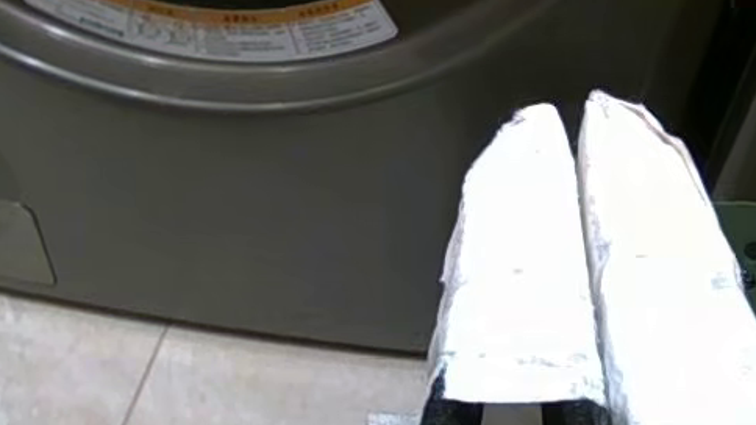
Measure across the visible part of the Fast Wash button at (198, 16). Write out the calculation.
Actual size ≈ 24.8 cm
Edges: (24, 1), (395, 33)
Apparent size = √((395 − 24)² + (33 − 1)²) = 372 px
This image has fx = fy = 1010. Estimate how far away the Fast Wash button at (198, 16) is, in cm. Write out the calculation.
Distance from the camera = focal length × actual size ÷ apparent size = 1010 × 24.8 ÷ 372 = 67.3 cm
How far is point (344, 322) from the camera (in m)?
0.866
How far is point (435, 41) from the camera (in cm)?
65.1
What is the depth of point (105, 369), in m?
0.861
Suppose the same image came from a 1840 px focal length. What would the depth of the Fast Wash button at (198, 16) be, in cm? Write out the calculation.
Distance from the camera = focal length × actual size ÷ apparent size = 1840 × 24.8 ÷ 372 = 122.7 cm
